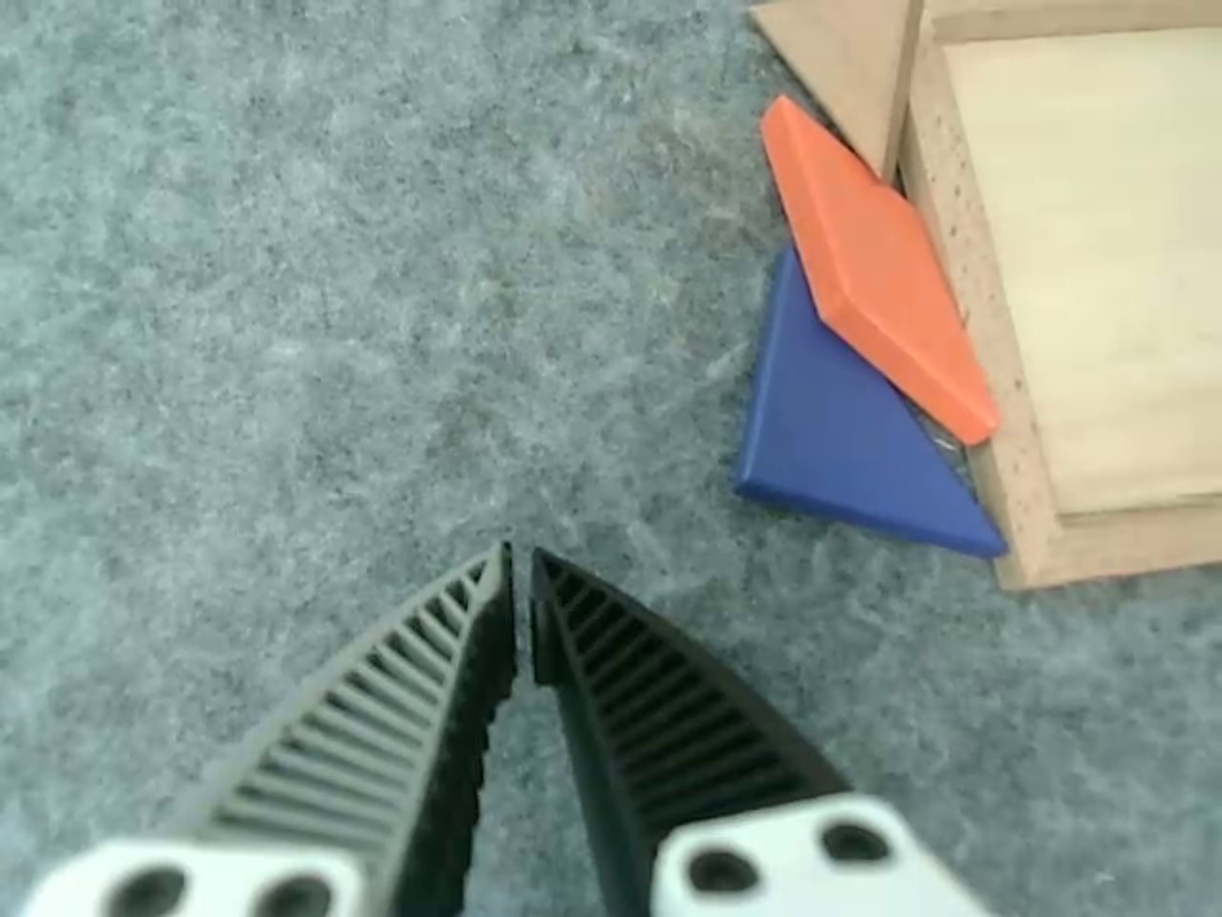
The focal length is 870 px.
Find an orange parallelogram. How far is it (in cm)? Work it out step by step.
Position in the image: (884, 297)
Edge pixels: (811, 117), (929, 413)
Apparent size = √((929 − 811)² + (413 − 117)²) = 319 px
Actual size ≈ 5.6 cm
Depth = focal length × actual size / apparent size = 870 × 5.6 / 319 = 15.3 cm
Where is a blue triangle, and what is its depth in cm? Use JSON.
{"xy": [837, 447], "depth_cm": 14.1}
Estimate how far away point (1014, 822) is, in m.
0.141
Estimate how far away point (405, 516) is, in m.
0.139
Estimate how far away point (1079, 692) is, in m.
0.146
